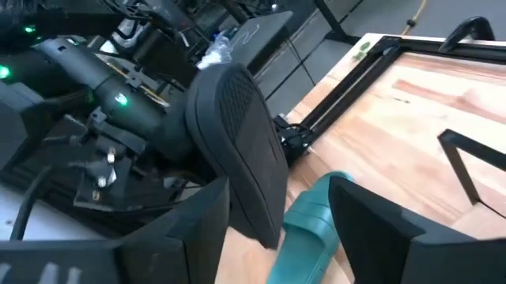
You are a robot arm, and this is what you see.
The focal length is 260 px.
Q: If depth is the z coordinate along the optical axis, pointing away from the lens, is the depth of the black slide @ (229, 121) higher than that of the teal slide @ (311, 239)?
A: No
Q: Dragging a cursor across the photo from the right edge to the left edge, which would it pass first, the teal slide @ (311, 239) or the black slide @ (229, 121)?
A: The teal slide
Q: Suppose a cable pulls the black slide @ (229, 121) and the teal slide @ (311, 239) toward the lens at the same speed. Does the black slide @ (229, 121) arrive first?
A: Yes
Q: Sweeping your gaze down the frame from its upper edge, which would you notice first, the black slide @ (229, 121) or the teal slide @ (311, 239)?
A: The black slide
